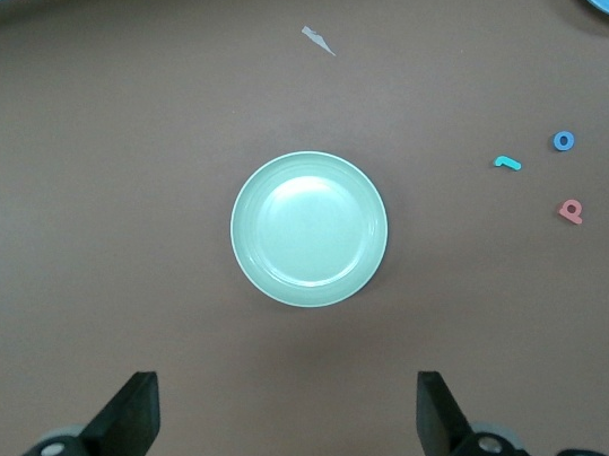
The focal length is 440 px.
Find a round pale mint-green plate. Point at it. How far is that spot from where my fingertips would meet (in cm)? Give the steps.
Where the fingertips would meet: pixel (289, 381), depth ≈ 16.4 cm
Round pale mint-green plate: pixel (309, 227), depth ≈ 56.8 cm
Ahead = object depth - fingertip depth = 56.8 - 16.4 = 40.4 cm
Right of the fingertips ≈ 0.1 cm
Down from the fingertips ≈ -4.8 cm
Straight-line distance = sqrt(ahead^2 + right^2 + down^2) = sqrt(40.4^2 + 0.1^2 + (-4.8)^2) = 40.7 cm
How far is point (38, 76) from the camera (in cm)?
58.1
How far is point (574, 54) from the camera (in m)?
0.551
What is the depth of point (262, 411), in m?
0.593
